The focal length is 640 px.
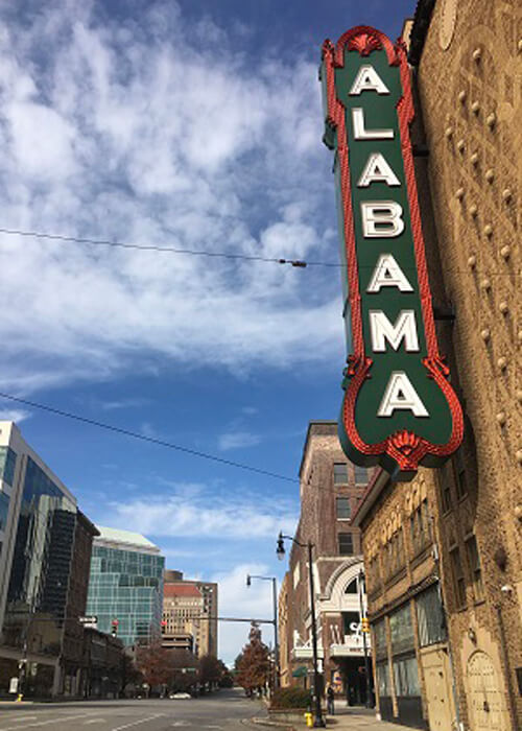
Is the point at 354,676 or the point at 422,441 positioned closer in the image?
the point at 422,441

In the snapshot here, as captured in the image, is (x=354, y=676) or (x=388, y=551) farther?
(x=354, y=676)

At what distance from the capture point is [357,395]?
691 inches

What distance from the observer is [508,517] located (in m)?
15.6

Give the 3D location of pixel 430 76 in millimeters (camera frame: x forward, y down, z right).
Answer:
(21375, -9589, 5635)

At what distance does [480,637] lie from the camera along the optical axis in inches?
679

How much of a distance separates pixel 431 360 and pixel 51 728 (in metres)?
20.4

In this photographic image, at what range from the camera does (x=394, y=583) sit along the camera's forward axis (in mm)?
30062

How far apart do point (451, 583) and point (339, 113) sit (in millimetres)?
15576

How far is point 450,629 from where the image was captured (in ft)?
64.8

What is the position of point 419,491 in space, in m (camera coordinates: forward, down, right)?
(24.66, 4.82, 6.06)

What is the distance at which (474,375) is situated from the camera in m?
17.7

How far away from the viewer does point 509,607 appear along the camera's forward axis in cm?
1545

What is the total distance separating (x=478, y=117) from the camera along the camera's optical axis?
17.8 m

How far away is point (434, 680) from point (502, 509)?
33.8 ft

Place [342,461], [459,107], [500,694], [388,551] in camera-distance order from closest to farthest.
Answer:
[500,694], [459,107], [388,551], [342,461]

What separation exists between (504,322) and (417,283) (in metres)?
3.36

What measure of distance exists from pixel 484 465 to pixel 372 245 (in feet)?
23.8

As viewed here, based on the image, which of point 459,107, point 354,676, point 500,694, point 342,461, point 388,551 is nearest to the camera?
point 500,694

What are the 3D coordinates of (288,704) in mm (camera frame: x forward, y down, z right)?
(38344, 20187, 1649)

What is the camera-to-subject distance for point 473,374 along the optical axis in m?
17.8

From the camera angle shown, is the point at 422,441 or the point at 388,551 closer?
the point at 422,441

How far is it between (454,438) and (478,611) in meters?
4.85
